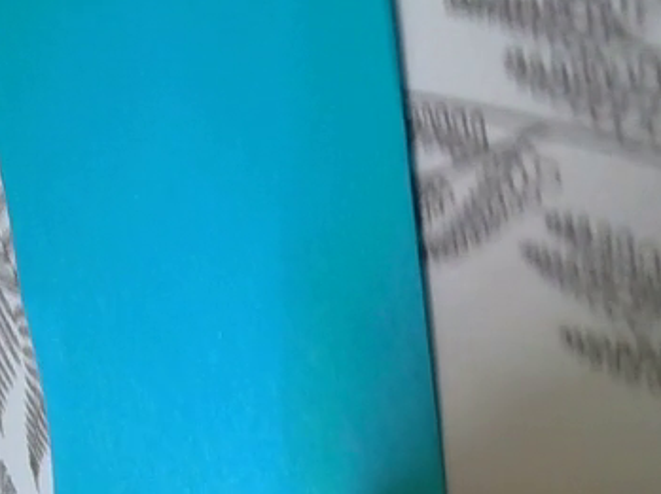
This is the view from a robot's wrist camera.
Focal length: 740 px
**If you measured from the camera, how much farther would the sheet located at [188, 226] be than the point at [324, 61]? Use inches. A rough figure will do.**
1

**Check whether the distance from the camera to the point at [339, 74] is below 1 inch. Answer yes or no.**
No

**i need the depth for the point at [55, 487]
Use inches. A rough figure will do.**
6

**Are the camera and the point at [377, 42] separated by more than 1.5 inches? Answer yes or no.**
Yes

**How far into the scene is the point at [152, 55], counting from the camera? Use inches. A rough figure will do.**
4

